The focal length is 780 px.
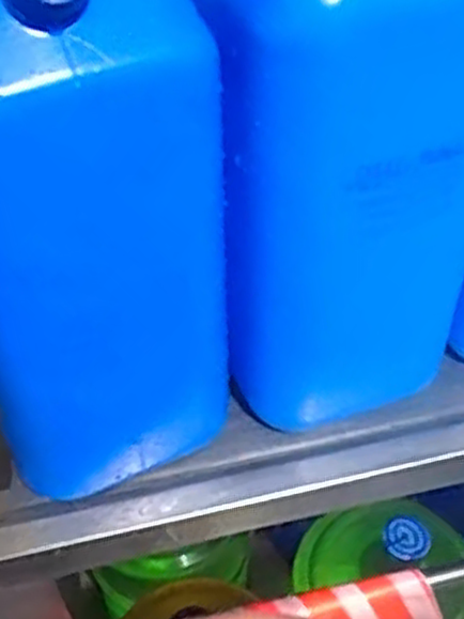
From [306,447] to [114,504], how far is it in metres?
0.15

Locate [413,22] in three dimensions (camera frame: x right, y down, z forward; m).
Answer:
(0.091, -0.144, 0.391)

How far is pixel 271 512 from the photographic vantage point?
2.018ft

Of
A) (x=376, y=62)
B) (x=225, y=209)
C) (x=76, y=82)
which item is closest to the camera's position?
(x=76, y=82)

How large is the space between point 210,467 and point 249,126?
0.30 m

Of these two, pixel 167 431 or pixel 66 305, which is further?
pixel 167 431

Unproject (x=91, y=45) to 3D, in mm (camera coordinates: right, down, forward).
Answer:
(-64, -120, 349)

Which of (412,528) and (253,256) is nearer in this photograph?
(253,256)

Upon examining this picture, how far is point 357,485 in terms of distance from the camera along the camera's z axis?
61.8 centimetres

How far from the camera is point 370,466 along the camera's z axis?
616mm

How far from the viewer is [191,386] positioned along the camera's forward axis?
58.4 cm

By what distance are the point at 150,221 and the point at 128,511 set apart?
248 mm

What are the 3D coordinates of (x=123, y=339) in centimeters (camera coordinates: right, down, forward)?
(-7.4, 2.0, 53.1)

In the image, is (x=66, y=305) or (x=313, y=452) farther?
(x=313, y=452)

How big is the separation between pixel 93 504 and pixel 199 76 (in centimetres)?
34.4

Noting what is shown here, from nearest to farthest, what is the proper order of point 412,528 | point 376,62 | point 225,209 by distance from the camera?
point 376,62
point 225,209
point 412,528

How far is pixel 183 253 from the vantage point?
19.43 inches

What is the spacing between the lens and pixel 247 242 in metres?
0.50

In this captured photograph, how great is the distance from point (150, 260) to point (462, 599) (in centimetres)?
79.3

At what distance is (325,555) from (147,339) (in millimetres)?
685

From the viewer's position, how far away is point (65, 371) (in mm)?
538

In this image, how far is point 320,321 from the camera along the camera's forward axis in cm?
56.6

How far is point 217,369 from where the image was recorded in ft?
1.91
